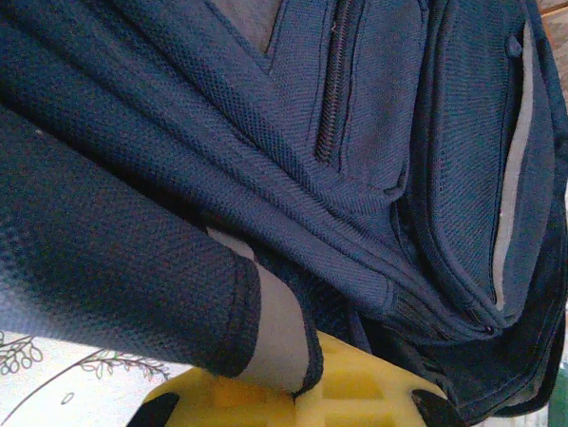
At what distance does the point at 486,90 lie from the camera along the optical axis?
0.712 feet

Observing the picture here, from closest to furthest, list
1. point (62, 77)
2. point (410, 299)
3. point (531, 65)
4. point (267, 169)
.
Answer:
point (62, 77) < point (267, 169) < point (410, 299) < point (531, 65)

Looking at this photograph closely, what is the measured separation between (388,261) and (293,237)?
0.05m

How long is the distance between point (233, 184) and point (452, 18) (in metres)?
0.16

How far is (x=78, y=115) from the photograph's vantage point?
3.18 inches

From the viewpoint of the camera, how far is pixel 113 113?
0.09m

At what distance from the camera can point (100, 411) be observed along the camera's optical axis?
12.4 cm

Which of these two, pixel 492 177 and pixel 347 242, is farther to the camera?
pixel 492 177

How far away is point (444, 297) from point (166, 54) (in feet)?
0.50

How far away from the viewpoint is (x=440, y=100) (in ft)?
0.58

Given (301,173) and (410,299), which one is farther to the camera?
(410,299)

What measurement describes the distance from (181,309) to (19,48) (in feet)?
0.21

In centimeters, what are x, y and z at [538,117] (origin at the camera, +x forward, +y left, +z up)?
(25.0, -17.5, 6.6)

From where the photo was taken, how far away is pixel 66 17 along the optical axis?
0.263 ft

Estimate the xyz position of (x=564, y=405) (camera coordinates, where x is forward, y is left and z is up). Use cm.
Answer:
(45.1, -34.9, -23.8)

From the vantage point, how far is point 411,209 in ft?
0.54

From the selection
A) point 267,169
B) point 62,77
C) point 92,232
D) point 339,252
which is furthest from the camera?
point 339,252

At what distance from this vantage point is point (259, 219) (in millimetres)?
110

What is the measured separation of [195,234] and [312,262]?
63mm

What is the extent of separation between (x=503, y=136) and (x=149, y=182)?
221 millimetres

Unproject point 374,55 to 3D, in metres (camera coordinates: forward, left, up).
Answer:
(0.159, -0.039, 0.068)

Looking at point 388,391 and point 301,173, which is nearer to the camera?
point 388,391

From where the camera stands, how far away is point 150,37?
0.302ft
